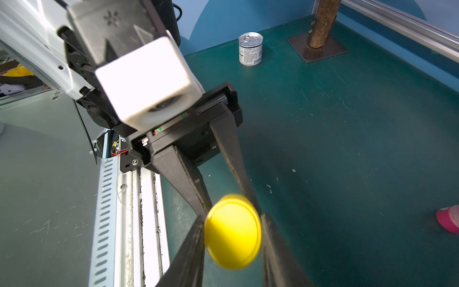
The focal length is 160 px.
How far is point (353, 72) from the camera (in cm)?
45.6
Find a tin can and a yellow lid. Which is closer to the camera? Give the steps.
Tin can: pixel (251, 40), depth ≈ 48.5 cm
Yellow lid: pixel (232, 226), depth ≈ 8.7 cm
Depths: 8.7 < 48.5
Answer: yellow lid
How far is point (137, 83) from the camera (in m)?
0.060
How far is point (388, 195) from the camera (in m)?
0.286
